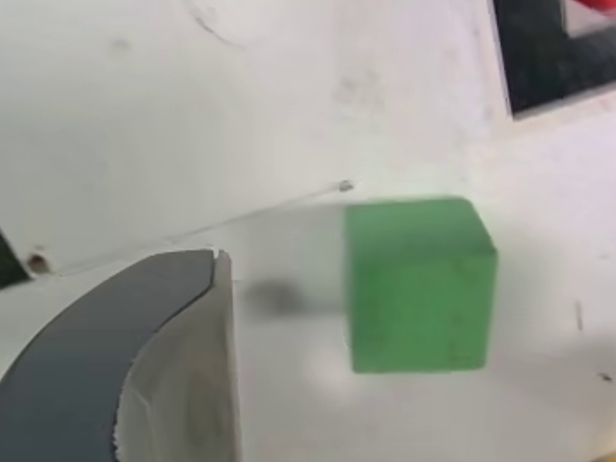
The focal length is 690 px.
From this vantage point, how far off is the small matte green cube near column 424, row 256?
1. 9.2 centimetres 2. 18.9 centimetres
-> 2. 18.9 centimetres
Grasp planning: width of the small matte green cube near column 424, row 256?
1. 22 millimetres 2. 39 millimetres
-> 2. 39 millimetres
